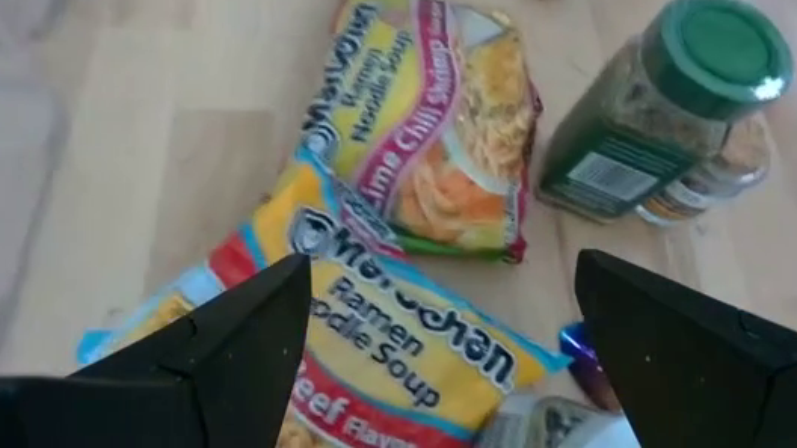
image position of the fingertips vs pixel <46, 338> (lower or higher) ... Higher
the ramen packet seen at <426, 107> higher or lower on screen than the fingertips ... Higher
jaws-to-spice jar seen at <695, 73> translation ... Right: 82 mm, up: 36 mm and forward: 56 mm
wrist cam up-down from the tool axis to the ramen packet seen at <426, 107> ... Up: 12 mm
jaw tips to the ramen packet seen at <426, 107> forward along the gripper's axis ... 118 mm
